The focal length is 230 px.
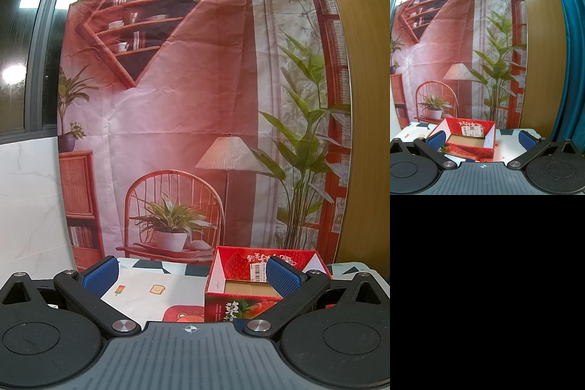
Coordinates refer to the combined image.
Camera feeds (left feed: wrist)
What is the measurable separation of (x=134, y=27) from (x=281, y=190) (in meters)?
0.84

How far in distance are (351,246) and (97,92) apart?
119.8cm

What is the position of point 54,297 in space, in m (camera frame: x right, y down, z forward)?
(-0.063, 0.045, 0.079)

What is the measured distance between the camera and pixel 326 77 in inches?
25.49

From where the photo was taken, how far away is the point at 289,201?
79.6 centimetres

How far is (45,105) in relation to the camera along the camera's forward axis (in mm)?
1047

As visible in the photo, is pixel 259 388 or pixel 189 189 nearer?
pixel 259 388

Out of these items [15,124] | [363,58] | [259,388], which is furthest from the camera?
[15,124]

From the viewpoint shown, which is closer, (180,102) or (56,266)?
(180,102)

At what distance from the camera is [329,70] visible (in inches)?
25.02

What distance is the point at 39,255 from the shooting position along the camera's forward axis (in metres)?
1.02

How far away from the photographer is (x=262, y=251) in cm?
61.3

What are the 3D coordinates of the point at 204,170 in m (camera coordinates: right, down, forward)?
(0.033, -0.086, 0.815)

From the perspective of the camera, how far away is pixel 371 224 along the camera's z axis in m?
0.68

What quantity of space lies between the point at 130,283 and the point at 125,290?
0.128 ft

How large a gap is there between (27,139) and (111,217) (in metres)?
0.65

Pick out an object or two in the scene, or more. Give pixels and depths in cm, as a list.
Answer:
- counter (140, 300): 57.8 cm

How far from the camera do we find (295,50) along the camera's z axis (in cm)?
64.2
